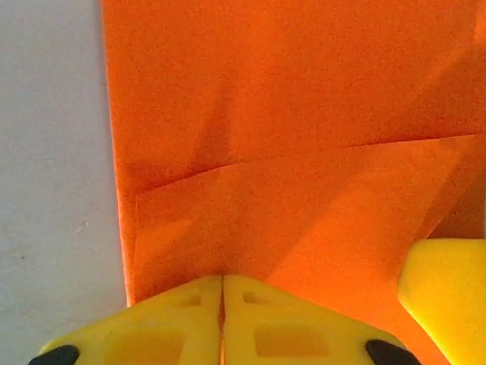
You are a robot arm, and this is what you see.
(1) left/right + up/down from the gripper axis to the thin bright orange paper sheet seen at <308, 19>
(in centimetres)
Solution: right by 1.7 centimetres / up by 5.5 centimetres
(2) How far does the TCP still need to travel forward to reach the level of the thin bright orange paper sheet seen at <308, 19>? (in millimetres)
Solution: 19 millimetres
